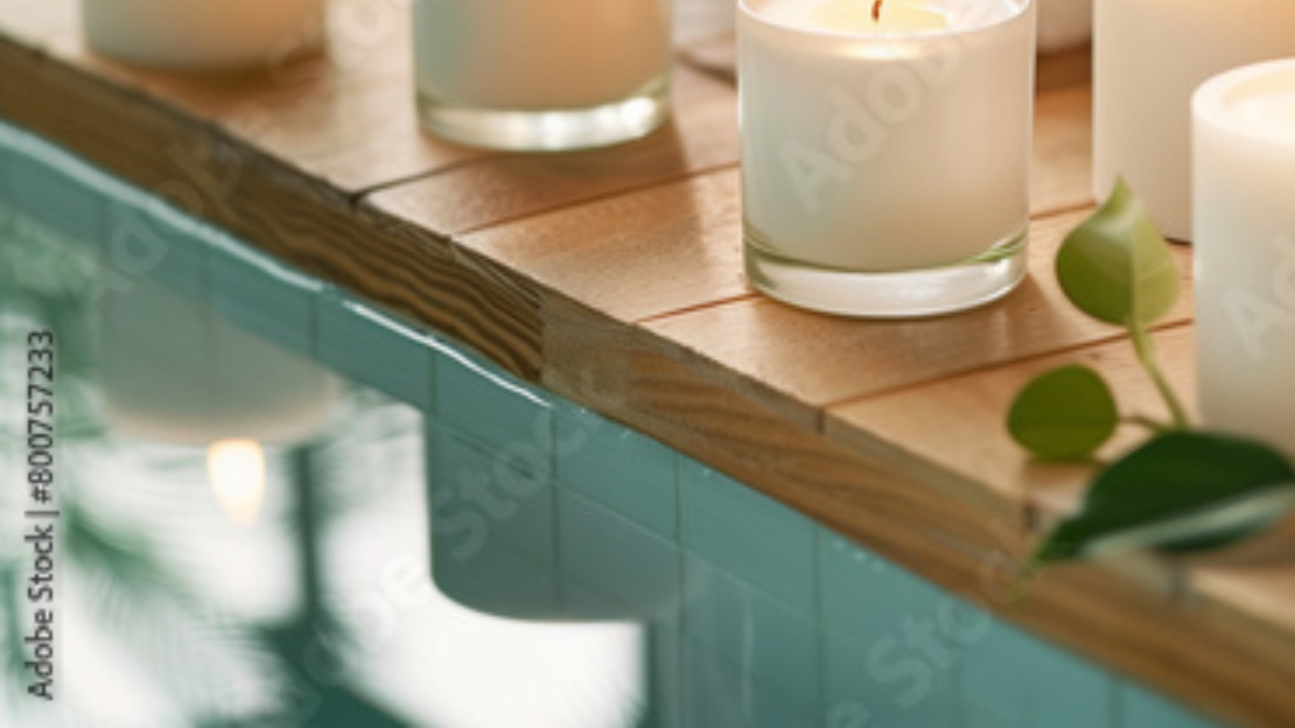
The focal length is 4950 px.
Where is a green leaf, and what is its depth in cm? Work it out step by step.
Location: (1181, 498)
Edge pixels: (1044, 540), (1293, 470)
Apparent size = sqrt((1293 - 1044)**2 + (540 - 470)**2) = 259 px
Real size ~ 5.4 cm
Depth = focal length * real size / apparent size = 4950 * 5.4 / 259 = 103.2 cm
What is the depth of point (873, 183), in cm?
116.1
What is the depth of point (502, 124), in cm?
130.1
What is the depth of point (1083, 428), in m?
1.09
